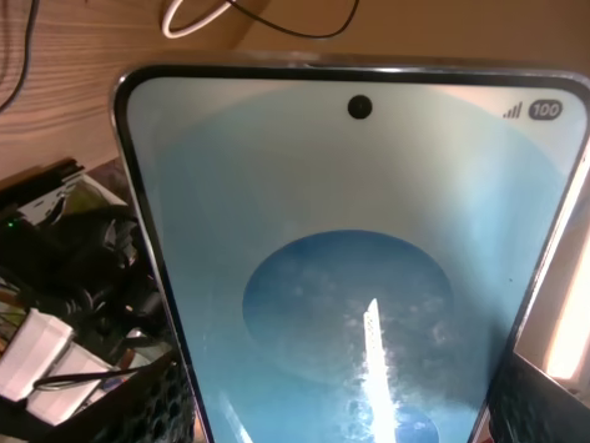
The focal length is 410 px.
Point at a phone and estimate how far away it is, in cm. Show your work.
Position in the image: (356, 191)
Endpoints: (150, 253), (551, 253)
Apparent size = 551 - 150 = 401 px
Real size ≈ 7.4 cm
Distance = focal length · real size / apparent size = 410 · 7.4 / 401 = 7.6 cm
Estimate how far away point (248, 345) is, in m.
0.086
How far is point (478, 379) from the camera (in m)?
0.091
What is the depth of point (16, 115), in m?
0.370
